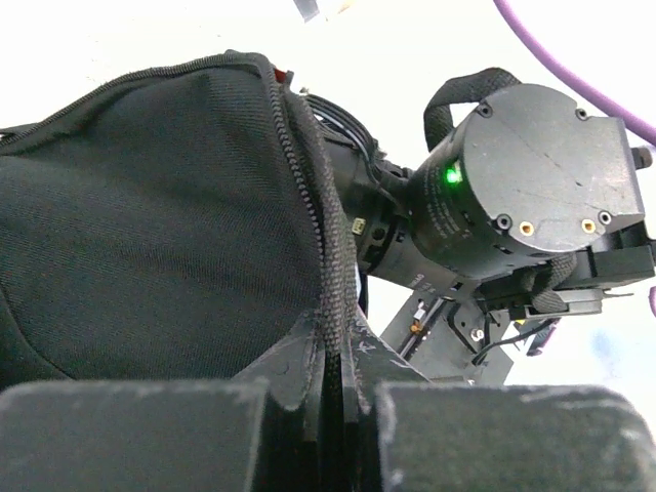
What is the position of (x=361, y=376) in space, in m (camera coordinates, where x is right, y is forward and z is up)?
(0.006, 0.080, -0.024)

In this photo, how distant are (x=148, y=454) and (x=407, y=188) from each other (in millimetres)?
164

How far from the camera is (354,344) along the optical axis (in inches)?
3.85

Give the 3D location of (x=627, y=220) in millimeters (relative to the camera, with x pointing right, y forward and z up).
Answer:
(96, 137, 8)

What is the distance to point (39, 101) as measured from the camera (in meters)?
0.344

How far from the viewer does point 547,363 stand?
0.551 metres

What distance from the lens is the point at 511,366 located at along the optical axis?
20.33 inches

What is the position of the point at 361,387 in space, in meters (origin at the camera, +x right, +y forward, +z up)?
(0.006, 0.074, -0.024)

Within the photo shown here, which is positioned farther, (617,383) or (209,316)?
(617,383)

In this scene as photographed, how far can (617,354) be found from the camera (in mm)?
625

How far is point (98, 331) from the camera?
189 mm

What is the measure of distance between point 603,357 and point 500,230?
0.610 m

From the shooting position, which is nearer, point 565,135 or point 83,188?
point 565,135

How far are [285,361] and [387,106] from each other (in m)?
0.476

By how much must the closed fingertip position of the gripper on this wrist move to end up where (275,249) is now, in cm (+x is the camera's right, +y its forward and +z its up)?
(-2.3, 2.3, 1.9)

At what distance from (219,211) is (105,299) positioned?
0.064m

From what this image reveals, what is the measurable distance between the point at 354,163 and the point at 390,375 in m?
0.131

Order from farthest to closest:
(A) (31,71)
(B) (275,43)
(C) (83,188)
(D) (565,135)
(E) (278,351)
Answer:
(B) (275,43) > (A) (31,71) > (C) (83,188) > (D) (565,135) > (E) (278,351)

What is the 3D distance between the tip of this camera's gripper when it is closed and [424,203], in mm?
50

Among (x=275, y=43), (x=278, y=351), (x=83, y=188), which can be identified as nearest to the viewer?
(x=278, y=351)

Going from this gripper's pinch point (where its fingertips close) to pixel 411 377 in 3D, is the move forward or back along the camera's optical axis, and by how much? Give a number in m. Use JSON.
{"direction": "back", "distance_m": 0.069}

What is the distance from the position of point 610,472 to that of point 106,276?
0.195 metres

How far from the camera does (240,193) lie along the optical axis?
172 mm

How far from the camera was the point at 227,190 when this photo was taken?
174 millimetres

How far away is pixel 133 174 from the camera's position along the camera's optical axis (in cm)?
18.8

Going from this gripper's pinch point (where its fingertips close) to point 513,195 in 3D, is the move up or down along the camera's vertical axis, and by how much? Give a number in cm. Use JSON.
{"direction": "up", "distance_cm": 3.5}
